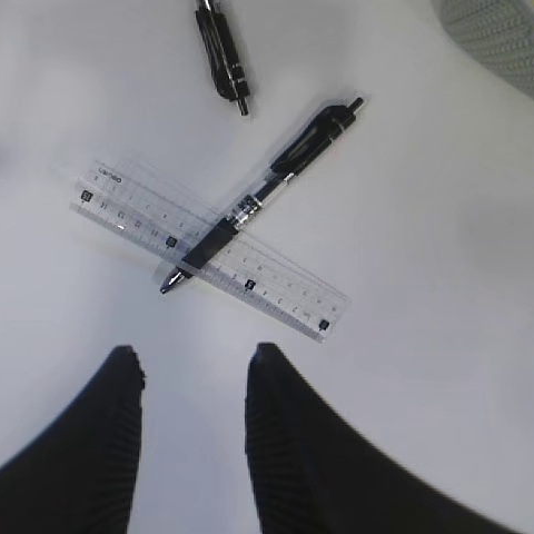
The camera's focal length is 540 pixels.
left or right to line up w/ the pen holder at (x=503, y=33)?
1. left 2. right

2. right

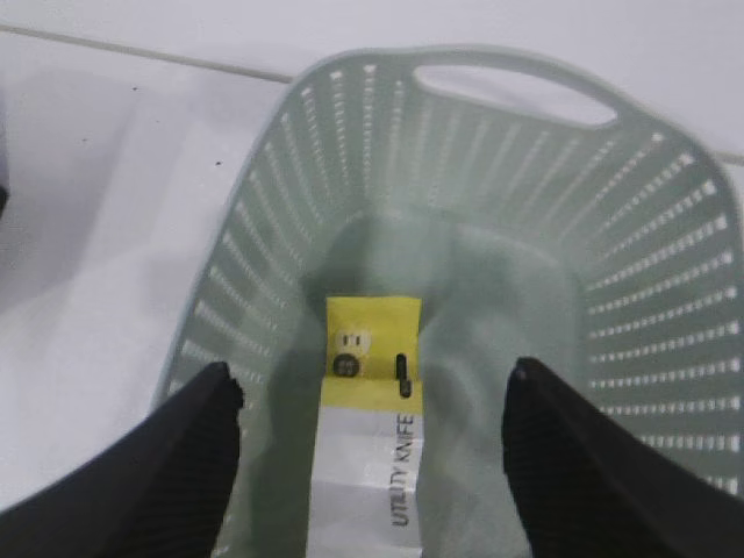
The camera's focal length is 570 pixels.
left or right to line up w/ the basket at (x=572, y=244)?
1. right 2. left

1. right

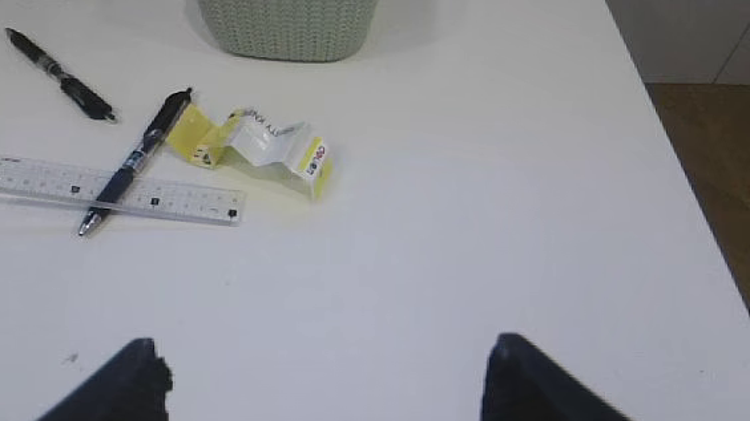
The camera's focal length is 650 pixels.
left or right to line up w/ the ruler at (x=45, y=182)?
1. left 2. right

1. left

